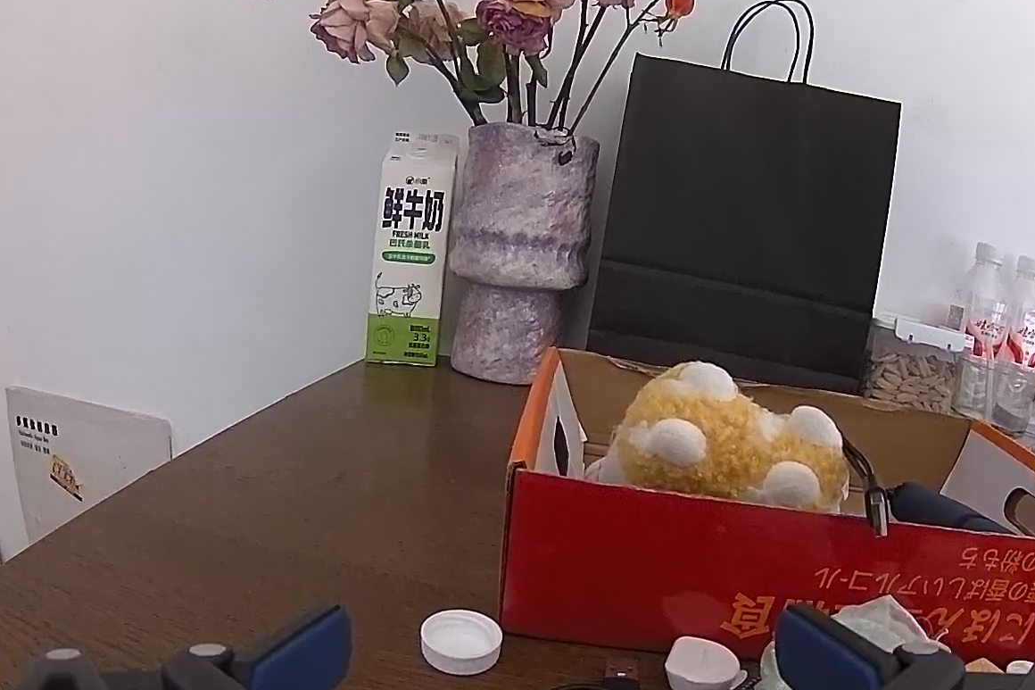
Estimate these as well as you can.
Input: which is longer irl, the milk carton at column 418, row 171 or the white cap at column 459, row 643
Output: the milk carton
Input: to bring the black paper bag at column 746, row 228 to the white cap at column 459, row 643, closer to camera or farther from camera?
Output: closer
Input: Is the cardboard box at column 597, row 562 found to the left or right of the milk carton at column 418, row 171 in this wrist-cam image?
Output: right
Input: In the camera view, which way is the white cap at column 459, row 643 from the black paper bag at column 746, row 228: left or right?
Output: left
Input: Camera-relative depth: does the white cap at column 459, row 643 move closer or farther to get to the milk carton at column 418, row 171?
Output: farther
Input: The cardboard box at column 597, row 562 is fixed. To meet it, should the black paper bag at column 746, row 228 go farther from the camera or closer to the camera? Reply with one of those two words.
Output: closer
